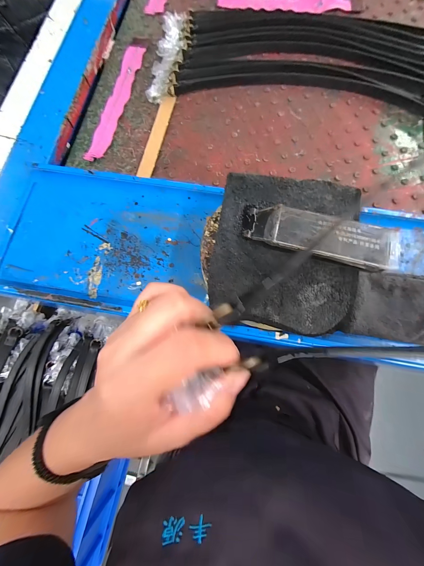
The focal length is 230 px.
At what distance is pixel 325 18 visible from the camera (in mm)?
445

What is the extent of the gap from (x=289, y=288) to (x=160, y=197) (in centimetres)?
23.4

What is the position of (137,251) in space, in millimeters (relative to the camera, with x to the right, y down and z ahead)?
(-105, -44, 320)

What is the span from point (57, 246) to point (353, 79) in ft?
1.927

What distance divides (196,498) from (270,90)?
595mm

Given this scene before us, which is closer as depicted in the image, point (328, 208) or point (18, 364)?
point (328, 208)

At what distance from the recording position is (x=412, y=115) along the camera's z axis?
392 millimetres

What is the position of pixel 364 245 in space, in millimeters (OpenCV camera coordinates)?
(152, -37, 225)

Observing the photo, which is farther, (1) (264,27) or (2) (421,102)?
(1) (264,27)

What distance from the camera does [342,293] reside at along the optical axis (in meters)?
0.231

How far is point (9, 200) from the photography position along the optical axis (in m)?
0.345

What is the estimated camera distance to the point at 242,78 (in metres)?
0.423

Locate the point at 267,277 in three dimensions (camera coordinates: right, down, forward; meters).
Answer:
(0.057, -0.005, 0.235)

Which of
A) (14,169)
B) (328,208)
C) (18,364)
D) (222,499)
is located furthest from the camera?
(18,364)

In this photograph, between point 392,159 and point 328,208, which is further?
point 392,159

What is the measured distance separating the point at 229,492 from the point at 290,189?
311mm

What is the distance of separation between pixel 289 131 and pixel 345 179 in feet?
0.418

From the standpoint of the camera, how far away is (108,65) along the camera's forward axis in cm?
44.4

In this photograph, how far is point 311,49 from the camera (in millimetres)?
435

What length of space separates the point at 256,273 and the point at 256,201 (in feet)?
0.284

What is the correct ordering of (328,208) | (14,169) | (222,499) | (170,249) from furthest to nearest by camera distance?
(14,169), (170,249), (328,208), (222,499)

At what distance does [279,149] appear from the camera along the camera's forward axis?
0.380 m

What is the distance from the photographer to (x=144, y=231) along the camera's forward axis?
0.328 meters
